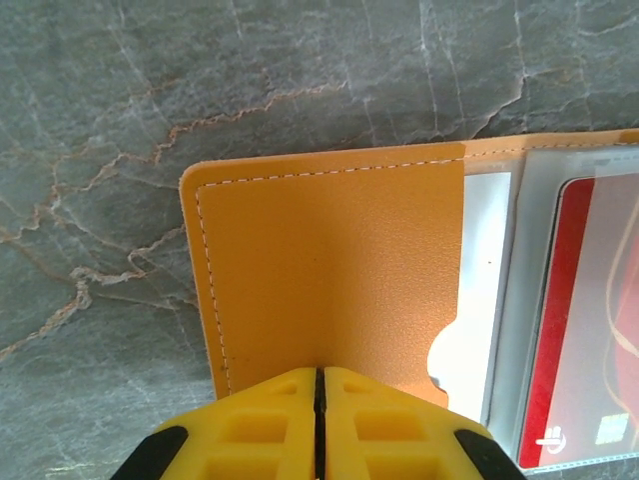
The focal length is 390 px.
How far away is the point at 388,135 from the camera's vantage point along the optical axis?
8.6 centimetres

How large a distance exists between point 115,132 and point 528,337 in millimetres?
104

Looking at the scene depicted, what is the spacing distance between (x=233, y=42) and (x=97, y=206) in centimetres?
4.2

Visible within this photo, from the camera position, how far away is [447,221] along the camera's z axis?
3.40 inches

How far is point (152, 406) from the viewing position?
9.8 centimetres

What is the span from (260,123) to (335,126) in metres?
0.016

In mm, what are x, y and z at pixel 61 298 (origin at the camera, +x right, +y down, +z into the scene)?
(-54, 12, 84)

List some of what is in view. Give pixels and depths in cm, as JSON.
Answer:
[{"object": "red credit card", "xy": [589, 330], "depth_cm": 9.7}]

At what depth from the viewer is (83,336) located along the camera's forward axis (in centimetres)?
8.8

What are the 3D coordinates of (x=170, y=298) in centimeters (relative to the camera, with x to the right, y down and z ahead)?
(-3.3, 1.3, 8.9)

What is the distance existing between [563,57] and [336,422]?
0.303 ft

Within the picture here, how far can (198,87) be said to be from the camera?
0.075 m

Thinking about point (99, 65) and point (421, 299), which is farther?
point (421, 299)

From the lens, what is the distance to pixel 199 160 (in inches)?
3.15

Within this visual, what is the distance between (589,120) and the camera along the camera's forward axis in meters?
0.095

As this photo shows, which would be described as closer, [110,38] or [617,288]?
[110,38]

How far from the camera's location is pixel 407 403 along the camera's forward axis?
0.238 feet

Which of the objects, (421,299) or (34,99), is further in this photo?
(421,299)
